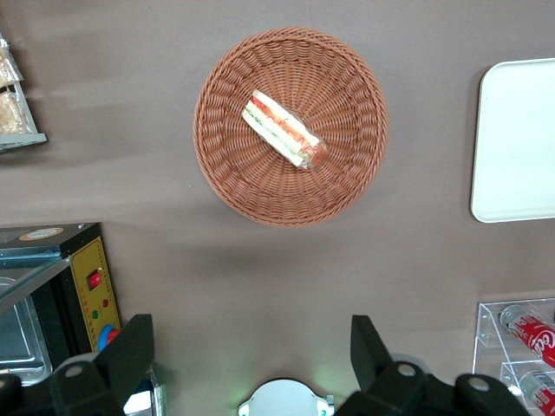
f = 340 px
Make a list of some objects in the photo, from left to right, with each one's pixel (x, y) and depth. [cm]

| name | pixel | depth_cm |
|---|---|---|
| gray display rack | [7, 141] | 49.0 |
| black yellow toaster oven | [58, 303] | 49.3 |
| wrapped sandwich | [277, 126] | 46.9 |
| round wicker basket | [313, 74] | 52.0 |
| clear acrylic rack | [499, 354] | 68.0 |
| white tray | [514, 172] | 57.7 |
| red soda bottle | [536, 334] | 56.2 |

